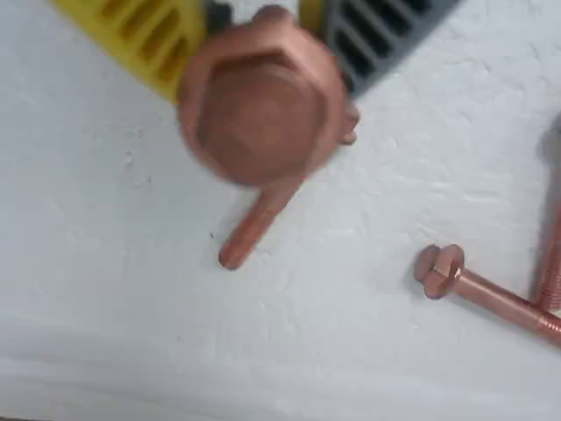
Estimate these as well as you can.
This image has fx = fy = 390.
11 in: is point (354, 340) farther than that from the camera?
No.
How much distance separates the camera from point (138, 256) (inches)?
6.9
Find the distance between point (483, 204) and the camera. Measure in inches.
7.1
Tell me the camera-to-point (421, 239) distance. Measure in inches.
7.1
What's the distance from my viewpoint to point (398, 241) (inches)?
7.1
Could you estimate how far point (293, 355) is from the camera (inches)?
7.2
